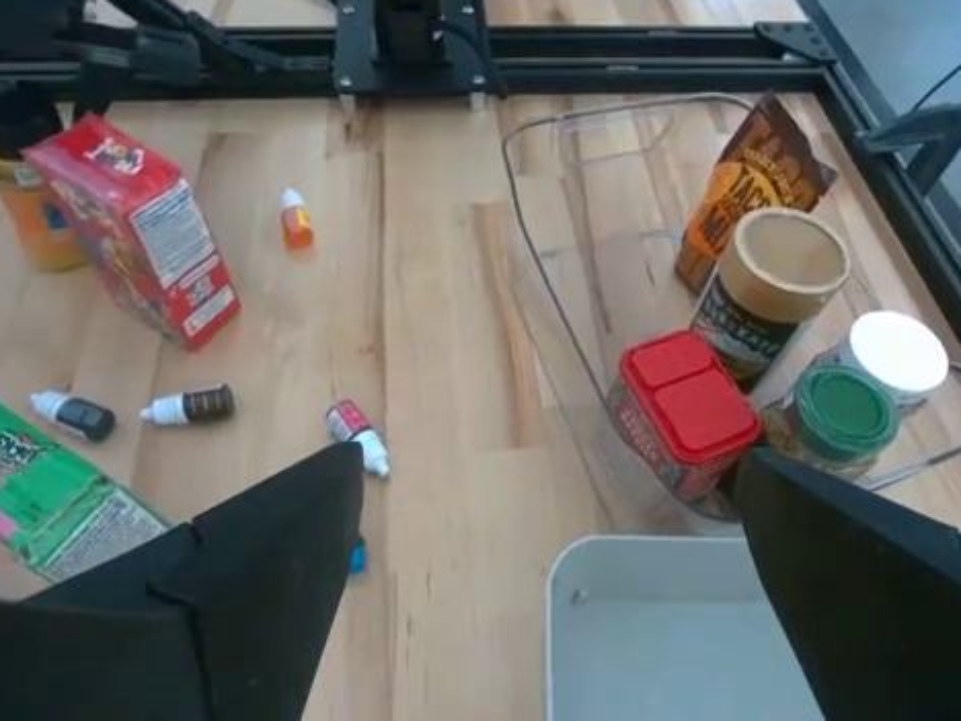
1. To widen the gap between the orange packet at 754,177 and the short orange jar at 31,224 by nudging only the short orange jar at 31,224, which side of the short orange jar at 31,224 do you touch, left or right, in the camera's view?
right
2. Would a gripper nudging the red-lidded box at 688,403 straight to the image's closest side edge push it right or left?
right
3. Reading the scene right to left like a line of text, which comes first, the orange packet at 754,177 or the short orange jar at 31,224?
the orange packet
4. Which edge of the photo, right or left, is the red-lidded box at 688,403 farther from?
left
